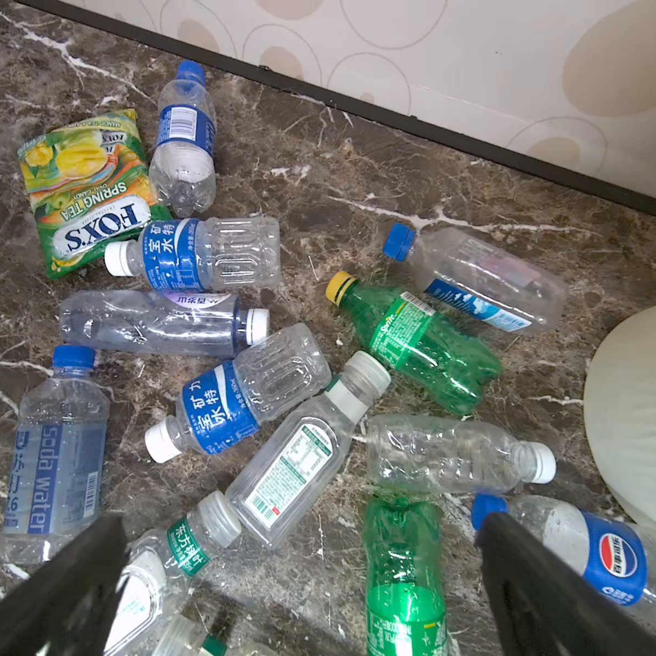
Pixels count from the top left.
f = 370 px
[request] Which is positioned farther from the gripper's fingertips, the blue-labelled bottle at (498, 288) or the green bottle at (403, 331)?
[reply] blue-labelled bottle
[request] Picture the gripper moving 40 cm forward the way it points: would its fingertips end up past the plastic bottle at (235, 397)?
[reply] Yes.
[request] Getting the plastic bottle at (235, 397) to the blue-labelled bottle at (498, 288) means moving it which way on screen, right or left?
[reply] right
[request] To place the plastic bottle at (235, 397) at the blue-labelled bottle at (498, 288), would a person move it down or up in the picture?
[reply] up
